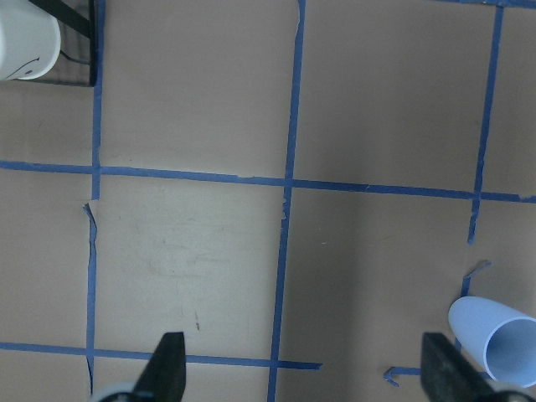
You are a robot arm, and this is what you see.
**Question:** Left or right: which way must the jaws travel to line up with the cup near x=501, y=358?
**Answer:** right

**Question:** How big a vertical shift, in the tool frame, aims the gripper at the cup near x=501, y=358? Round it. Spell it out.
**Answer:** down sixteen centimetres

**Question:** In the direction the gripper is pointing, how far off is the cup near x=501, y=358? Round it. Spell it out.
**Answer:** twenty-eight centimetres

